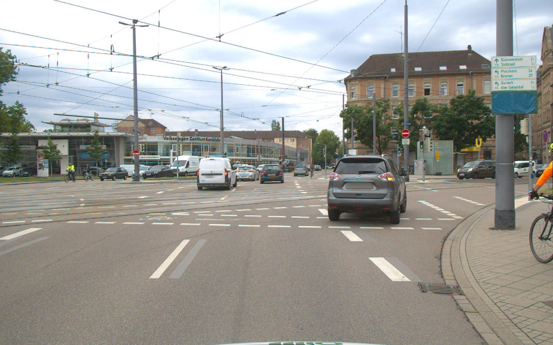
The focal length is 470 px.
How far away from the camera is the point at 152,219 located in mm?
11744

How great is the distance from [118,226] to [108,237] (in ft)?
5.15

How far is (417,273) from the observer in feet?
21.7

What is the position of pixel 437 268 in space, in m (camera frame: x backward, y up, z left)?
(-6.96, -1.40, -2.34)

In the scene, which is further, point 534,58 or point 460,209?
point 460,209

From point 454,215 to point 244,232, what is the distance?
6.54 m

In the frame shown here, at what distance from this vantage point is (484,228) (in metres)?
10.8

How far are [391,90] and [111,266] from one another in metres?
75.7

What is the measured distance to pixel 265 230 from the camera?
34.1ft

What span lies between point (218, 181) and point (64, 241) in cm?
1653

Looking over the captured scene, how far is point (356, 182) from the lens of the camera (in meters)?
11.0

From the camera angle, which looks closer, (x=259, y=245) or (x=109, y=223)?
(x=259, y=245)

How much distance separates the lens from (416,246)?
853 centimetres

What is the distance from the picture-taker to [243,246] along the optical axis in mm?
8303

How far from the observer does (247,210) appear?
14.1 m

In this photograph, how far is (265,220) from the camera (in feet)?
39.7

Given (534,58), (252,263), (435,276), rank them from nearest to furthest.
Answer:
(435,276), (252,263), (534,58)

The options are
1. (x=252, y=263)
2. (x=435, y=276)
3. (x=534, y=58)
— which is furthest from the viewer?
(x=534, y=58)

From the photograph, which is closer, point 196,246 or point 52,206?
point 196,246

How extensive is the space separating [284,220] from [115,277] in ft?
20.7

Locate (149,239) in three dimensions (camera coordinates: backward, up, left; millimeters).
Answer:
(-8880, -1271, 2513)

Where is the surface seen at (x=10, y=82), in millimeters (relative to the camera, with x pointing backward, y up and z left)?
(-64575, 11520, 37575)

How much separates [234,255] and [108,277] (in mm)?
2103
